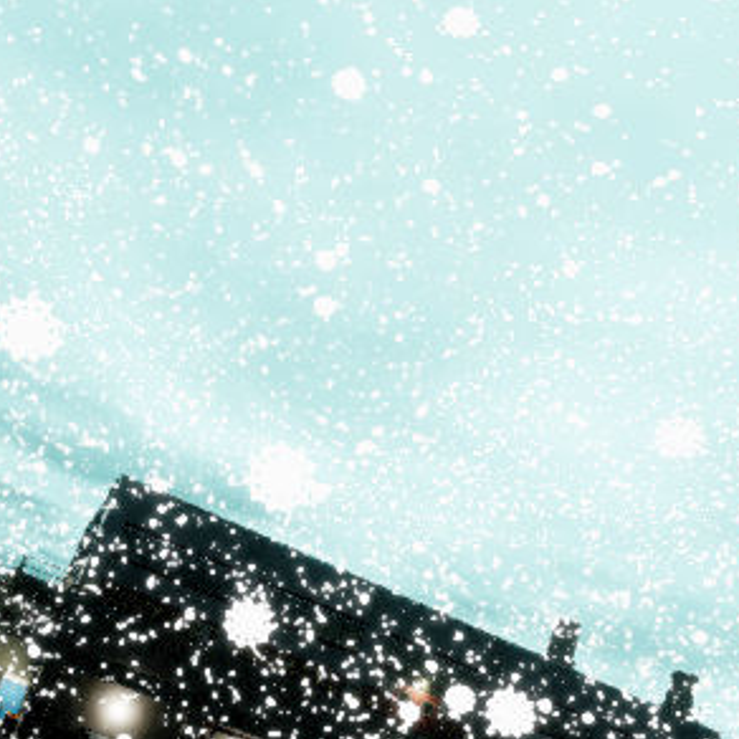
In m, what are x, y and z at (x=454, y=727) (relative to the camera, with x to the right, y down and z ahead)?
(4.54, 19.30, 41.94)

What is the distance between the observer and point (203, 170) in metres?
11.7

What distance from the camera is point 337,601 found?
44955 millimetres

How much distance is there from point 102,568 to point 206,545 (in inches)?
232

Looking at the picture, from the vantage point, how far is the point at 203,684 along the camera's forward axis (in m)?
40.0

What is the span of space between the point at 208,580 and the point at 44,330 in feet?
141

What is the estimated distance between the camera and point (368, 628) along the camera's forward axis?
4498 centimetres

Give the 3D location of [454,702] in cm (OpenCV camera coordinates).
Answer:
(36, 144, 339)

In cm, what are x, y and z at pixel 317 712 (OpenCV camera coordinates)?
(-277, 1911, 4238)

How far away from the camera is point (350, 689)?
43.4 meters

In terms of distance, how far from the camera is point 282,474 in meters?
1.63

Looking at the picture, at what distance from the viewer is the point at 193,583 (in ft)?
138

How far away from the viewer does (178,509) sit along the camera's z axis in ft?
140

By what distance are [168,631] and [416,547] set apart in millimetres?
31640

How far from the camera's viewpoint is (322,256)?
5.91 metres
